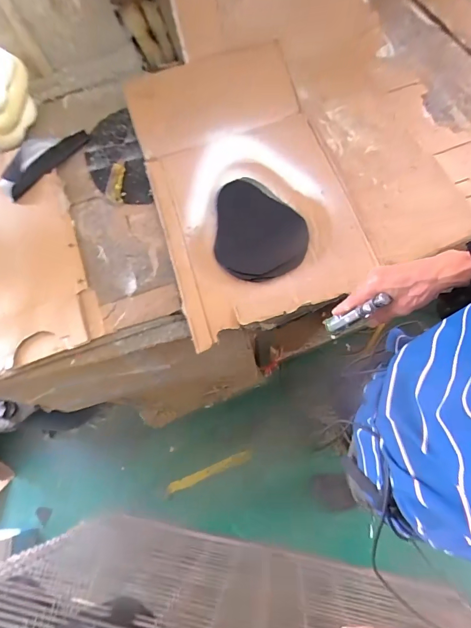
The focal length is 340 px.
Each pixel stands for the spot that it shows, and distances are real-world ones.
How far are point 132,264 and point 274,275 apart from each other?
35.9 cm

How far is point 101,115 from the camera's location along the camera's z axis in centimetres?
107.2

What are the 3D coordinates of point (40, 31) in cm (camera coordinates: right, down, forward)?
(-54.3, -78.6, 95.9)

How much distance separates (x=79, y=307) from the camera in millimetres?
831

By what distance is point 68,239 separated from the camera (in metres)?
0.89

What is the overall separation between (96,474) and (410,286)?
1524mm

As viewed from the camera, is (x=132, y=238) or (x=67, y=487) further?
(x=67, y=487)

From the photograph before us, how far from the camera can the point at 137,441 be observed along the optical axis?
4.989 feet

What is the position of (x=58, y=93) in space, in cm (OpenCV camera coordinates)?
(-56.7, -70.8, 110.5)

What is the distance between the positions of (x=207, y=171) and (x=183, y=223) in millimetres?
209

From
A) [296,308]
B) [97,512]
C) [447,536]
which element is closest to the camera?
[447,536]

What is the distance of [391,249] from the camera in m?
0.85

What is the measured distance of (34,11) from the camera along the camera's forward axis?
921 mm

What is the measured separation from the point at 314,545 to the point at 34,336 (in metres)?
1.25

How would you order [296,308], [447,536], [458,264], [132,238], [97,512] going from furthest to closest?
[97,512]
[132,238]
[296,308]
[458,264]
[447,536]

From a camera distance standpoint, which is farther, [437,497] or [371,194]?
[371,194]

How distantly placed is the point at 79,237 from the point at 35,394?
0.45 meters

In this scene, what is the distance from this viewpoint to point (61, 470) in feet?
4.90

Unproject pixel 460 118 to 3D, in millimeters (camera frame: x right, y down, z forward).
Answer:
(630, -547, 963)

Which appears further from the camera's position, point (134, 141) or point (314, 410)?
point (314, 410)

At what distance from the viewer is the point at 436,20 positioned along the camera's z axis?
116.1 centimetres

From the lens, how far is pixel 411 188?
0.88m

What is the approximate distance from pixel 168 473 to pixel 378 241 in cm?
122.5
